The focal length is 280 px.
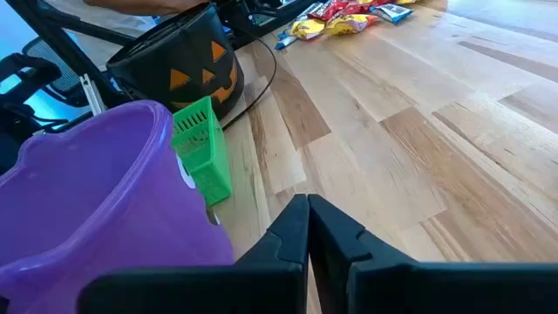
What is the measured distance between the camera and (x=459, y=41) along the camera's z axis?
32.9cm

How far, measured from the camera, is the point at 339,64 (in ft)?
1.347

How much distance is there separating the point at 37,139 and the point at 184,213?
146 millimetres

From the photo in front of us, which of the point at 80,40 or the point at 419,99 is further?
the point at 80,40

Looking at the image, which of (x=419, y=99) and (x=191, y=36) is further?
(x=191, y=36)

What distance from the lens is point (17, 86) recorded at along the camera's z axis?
2.421 feet

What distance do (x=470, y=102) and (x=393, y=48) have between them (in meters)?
0.159

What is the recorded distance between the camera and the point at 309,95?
1.249 feet

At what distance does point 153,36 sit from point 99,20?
0.263 metres

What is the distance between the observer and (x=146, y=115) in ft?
0.637

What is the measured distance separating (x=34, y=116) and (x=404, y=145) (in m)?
0.890

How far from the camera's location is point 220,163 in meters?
0.294

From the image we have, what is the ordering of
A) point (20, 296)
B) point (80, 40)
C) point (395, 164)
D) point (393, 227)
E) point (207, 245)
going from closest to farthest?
1. point (20, 296)
2. point (207, 245)
3. point (393, 227)
4. point (395, 164)
5. point (80, 40)

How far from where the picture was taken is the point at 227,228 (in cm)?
26.9

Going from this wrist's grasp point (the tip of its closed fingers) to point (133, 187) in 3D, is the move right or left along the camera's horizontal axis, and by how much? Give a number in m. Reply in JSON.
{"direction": "left", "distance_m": 0.073}

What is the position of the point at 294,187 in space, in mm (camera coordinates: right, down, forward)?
(10, 29, 271)

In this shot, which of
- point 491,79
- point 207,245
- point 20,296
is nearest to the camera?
point 20,296

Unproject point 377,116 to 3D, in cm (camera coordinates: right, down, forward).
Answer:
(9.7, -4.3, 29.6)

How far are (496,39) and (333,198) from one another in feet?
0.843

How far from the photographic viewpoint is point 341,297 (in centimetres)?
6.5

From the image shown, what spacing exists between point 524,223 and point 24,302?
253mm

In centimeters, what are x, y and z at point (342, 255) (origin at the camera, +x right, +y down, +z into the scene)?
(1.3, 2.2, 6.3)

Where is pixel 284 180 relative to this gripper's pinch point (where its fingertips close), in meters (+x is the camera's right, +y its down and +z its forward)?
(-0.010, 0.005, 0.175)

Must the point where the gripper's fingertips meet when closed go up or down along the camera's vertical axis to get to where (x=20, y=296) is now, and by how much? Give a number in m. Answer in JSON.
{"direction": "down", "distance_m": 0.033}

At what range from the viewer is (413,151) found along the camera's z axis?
0.244 m

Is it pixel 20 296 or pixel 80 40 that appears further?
pixel 80 40

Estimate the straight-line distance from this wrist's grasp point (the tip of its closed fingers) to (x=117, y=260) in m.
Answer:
0.088
